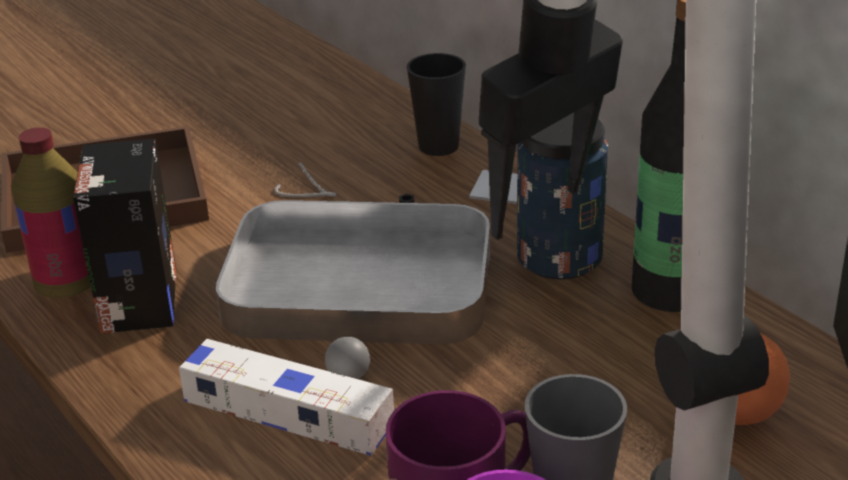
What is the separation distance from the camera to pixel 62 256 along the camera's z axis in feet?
4.275

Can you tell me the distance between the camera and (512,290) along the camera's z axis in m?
1.312

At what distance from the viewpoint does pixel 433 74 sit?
1539mm

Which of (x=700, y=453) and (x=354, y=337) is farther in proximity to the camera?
(x=354, y=337)

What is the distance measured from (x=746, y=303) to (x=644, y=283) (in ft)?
0.328

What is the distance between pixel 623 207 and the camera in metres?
1.633

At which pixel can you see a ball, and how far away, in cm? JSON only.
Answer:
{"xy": [347, 357], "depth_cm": 117.8}

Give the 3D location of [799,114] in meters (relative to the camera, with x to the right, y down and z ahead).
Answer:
(0.375, -0.125, 1.351)

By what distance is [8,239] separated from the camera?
1.391m

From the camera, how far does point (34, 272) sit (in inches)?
51.98

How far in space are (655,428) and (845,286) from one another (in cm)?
20.5

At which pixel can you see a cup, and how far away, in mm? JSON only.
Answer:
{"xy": [437, 101], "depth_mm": 1494}

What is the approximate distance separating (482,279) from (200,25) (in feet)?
2.554

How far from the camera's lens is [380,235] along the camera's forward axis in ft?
4.584

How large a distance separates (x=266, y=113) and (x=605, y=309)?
1.826 feet

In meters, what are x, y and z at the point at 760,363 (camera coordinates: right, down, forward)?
(0.236, 0.087, 0.949)

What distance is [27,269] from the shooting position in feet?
4.499

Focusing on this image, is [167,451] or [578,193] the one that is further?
[578,193]

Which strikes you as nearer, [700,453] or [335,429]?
[700,453]
